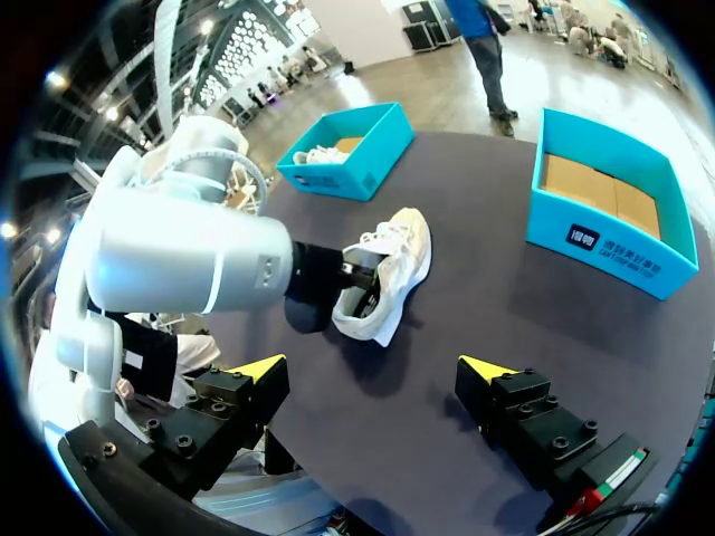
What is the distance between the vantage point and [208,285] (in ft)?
0.477

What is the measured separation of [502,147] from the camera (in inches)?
19.59

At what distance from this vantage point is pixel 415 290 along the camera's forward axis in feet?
1.476

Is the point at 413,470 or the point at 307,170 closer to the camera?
the point at 413,470

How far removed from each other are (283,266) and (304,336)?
366mm

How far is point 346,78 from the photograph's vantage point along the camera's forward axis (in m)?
4.034

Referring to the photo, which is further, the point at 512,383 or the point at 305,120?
the point at 305,120

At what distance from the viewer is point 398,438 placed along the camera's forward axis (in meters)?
0.339

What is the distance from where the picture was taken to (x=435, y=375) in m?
0.365

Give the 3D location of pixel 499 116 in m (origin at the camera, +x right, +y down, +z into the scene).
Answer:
(1.173, -1.463, 1.579)

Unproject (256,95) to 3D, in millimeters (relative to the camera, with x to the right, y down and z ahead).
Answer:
(-3656, -5605, 5072)

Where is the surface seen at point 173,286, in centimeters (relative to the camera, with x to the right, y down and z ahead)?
(-14.1, 0.8, 12.2)

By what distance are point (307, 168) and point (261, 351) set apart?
1.721ft

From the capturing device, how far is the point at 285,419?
1.462 ft

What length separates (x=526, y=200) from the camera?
0.413m

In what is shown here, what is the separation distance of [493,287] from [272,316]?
54.9 cm

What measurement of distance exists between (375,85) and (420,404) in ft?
14.539

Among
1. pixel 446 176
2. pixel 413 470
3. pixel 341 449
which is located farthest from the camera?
pixel 446 176

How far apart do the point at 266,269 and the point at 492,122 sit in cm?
236.1

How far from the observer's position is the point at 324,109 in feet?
11.119

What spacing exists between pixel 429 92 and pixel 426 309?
3135mm

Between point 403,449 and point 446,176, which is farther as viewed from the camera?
point 446,176

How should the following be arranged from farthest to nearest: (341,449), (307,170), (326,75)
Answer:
1. (326,75)
2. (307,170)
3. (341,449)
